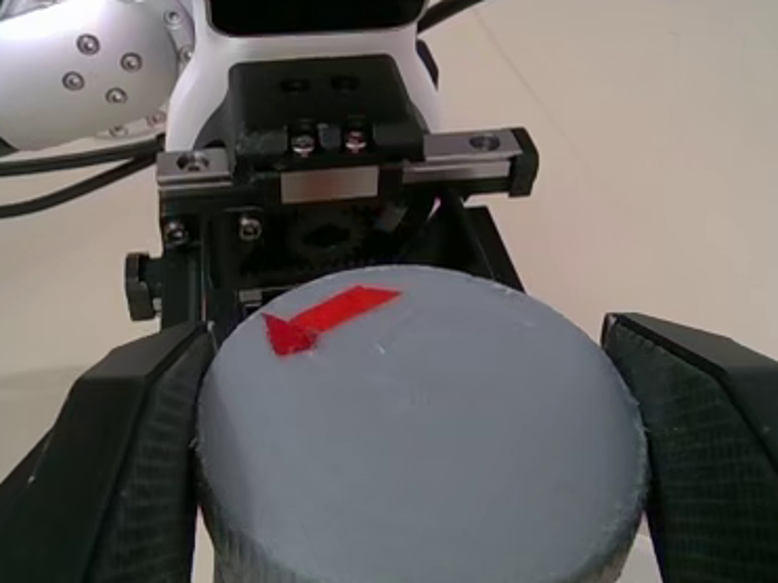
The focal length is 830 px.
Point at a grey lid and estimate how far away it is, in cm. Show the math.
Position in the image: (426, 481)
Edge pixels: (202, 465), (644, 465)
Span in the image = 644 − 202 = 442 px
Real span ≈ 4.6 cm
Depth = focal length × real span / span in the image = 830 × 4.6 / 442 = 8.6 cm
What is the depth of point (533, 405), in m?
0.09
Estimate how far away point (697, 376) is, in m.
0.08
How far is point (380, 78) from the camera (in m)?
0.16
